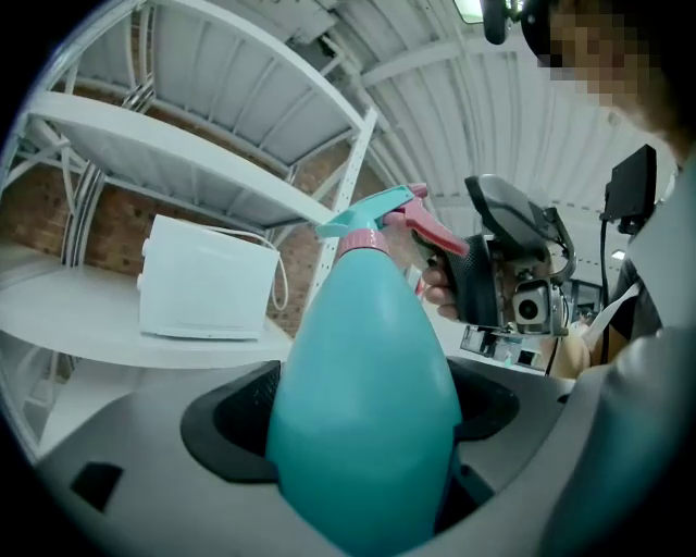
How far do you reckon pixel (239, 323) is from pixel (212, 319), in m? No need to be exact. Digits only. 0.07
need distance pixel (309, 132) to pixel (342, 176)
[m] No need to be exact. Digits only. 0.37
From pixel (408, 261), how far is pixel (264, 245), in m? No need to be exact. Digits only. 2.31
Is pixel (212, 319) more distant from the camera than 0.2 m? yes
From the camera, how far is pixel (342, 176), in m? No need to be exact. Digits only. 0.51
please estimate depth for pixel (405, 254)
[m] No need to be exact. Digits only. 2.56
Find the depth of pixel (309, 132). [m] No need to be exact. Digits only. 0.59
